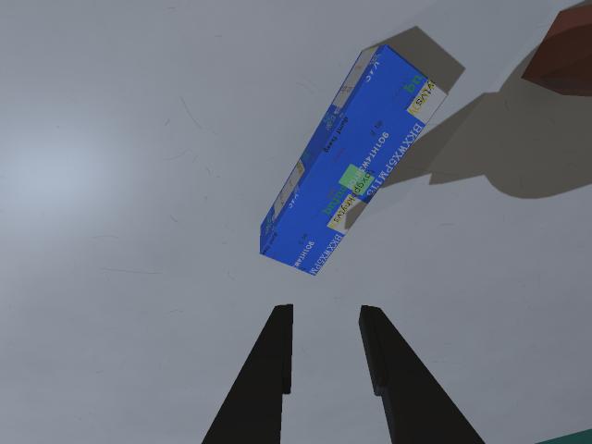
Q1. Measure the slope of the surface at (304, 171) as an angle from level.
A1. ~89 degrees.

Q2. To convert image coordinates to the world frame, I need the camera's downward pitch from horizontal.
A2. ~61 degrees.

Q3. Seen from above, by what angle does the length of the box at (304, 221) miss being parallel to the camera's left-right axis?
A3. ~60 degrees.

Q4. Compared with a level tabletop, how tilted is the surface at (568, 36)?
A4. ~90 degrees.

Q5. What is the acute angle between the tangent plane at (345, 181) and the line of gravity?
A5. ~90 degrees.

